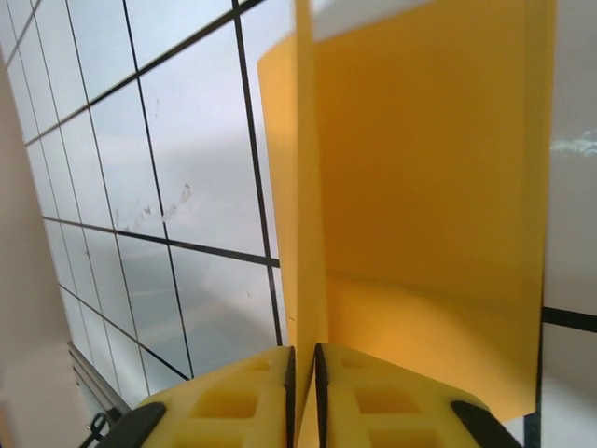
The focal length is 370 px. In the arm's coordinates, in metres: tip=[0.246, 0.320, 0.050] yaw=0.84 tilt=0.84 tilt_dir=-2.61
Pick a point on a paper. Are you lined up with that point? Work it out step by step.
Paper: at (429, 187)
Going straight down, the gripper lands at: (387, 316)
Gap right in the picture: about 0.012 m
Gap up in the picture: about 0.043 m
Picture right, in the arm's axes = (cos(yaw), sin(yaw)) = (cos(0.84), sin(0.84)) = (0.667, 0.745)
Picture up, in the arm's axes = (-sin(yaw), cos(yaw)) = (-0.745, 0.667)
Move = gap right * picture right + gap up * picture up = 0.012 * (0.667, 0.745) + 0.043 * (-0.745, 0.667) = (-0.024, 0.038) m
New position = tip + move = (0.246, 0.320) + (-0.024, 0.038) = (0.222, 0.358) m
Length of the move = sqrt((-0.024)^2 + 0.038^2) = 0.045 m
Lined up (within 0.02 m)? 0.045 >= 0.02, so no
